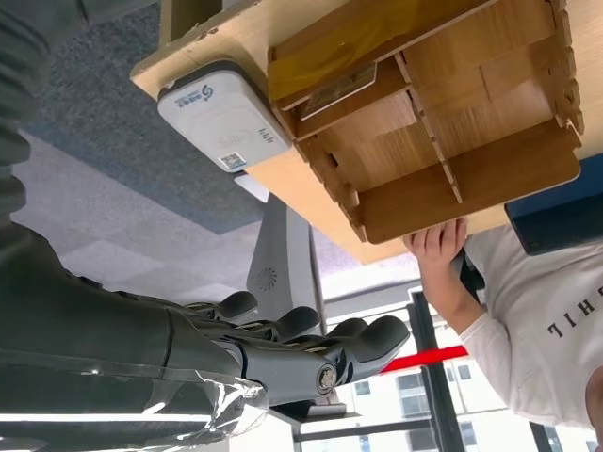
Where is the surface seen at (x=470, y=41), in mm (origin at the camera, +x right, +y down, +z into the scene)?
(120, -130, 288)

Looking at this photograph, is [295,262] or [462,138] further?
[295,262]

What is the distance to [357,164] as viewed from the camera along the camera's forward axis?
15.74 inches

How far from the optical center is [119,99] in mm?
1357

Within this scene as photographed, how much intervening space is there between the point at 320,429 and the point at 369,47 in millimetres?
4084

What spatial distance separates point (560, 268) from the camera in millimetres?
915

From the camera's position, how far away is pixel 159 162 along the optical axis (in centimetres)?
169.4

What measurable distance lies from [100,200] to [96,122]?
0.55 meters

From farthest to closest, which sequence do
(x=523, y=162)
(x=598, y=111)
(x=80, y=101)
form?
(x=80, y=101), (x=598, y=111), (x=523, y=162)

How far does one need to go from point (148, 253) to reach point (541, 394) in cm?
217.7

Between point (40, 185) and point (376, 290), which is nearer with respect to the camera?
point (40, 185)

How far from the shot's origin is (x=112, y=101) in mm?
1365

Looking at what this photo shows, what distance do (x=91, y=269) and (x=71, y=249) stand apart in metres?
0.32

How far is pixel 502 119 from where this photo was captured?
1.161ft

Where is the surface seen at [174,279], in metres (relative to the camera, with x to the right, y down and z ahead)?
(-0.916, 0.386, 2.920)

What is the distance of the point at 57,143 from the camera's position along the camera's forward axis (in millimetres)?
1516

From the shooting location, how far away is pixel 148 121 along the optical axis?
1469mm
